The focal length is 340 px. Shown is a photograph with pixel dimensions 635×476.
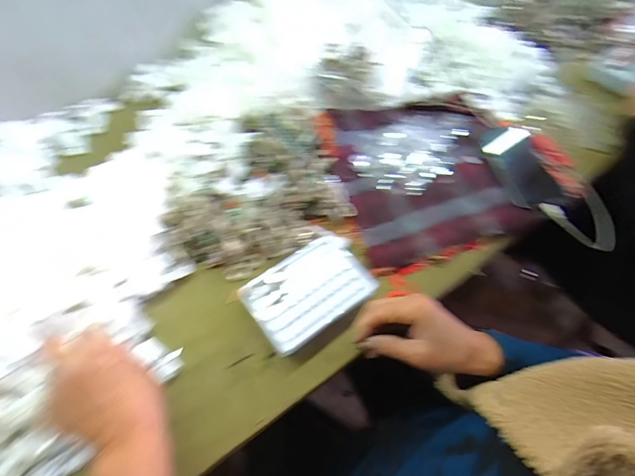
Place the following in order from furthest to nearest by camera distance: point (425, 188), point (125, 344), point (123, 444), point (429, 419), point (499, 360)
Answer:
point (425, 188)
point (429, 419)
point (125, 344)
point (499, 360)
point (123, 444)

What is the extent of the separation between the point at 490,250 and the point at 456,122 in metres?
0.253

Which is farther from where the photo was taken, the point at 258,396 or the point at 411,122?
the point at 411,122

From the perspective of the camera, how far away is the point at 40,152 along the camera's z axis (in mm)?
572

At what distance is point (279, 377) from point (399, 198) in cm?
29.2

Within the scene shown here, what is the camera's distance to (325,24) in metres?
0.806

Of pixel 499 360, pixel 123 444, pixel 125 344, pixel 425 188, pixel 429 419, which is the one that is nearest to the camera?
pixel 123 444

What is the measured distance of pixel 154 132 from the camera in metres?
0.566

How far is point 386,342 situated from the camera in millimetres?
345

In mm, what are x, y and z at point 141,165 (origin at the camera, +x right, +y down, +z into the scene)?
(-271, -111, 529)

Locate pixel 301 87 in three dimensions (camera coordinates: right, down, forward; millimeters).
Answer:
(-28, -258, 587)

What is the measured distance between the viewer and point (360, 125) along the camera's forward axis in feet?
1.866

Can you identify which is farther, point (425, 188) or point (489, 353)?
point (425, 188)

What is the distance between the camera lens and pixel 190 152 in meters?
0.527

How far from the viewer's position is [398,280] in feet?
1.441

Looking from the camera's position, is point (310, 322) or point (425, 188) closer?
point (310, 322)

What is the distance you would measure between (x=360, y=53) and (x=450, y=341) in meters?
0.539

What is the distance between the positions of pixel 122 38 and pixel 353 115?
0.465 m

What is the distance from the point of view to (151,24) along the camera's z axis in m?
0.640

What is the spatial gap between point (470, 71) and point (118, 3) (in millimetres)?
665

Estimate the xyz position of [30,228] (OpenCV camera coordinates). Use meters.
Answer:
(-0.390, -0.013, 0.466)

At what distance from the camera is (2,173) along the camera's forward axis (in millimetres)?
540

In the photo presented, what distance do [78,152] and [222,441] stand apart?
1.736 ft
